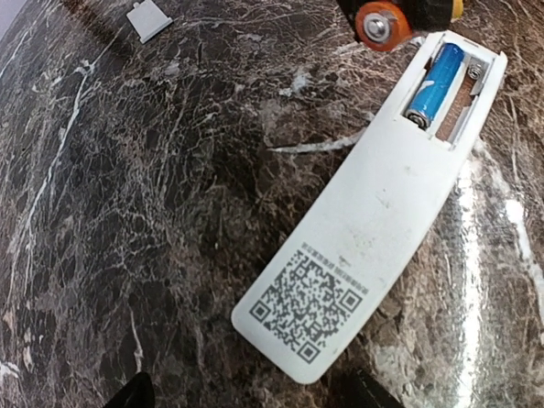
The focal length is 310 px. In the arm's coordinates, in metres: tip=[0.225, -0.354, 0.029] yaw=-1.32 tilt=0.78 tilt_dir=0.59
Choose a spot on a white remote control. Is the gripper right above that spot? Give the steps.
White remote control: pixel (339, 263)
Spot straight below the gripper: (265, 378)
Gap right in the picture ≈ 0.029 m
Gap up in the picture ≈ 0.038 m
Picture right, in the arm's axes = (cos(yaw), sin(yaw)) = (cos(-1.32), sin(-1.32)) = (0.248, -0.969)
Picture up, in the arm's axes = (-sin(yaw), cos(yaw)) = (0.969, 0.248)
Move = gap right * picture right + gap up * picture up = 0.029 * (0.248, -0.969) + 0.038 * (0.969, 0.248) = (0.044, -0.019) m
Target = tip + move = (0.225, -0.354) + (0.044, -0.019) = (0.269, -0.373) m
Length of the move = sqrt(0.044^2 + (-0.019)^2) = 0.048 m
Lined up (within 0.02 m)? 0.048 >= 0.02, so no
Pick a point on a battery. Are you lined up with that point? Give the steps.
Battery: pixel (425, 105)
Spot straight below the gripper: (265, 378)
Gap right in the picture ≈ 0.068 m
Gap up in the picture ≈ 0.089 m
Picture right, in the arm's axes = (cos(yaw), sin(yaw)) = (cos(-1.32), sin(-1.32)) = (0.248, -0.969)
Picture up, in the arm's axes = (-sin(yaw), cos(yaw)) = (0.969, 0.248)
Move = gap right * picture right + gap up * picture up = 0.068 * (0.248, -0.969) + 0.089 * (0.969, 0.248) = (0.103, -0.044) m
Target = tip + move = (0.225, -0.354) + (0.103, -0.044) = (0.328, -0.398) m
Length of the move = sqrt(0.103^2 + (-0.044)^2) = 0.112 m
Lined up (within 0.02 m)? 0.112 >= 0.02, so no
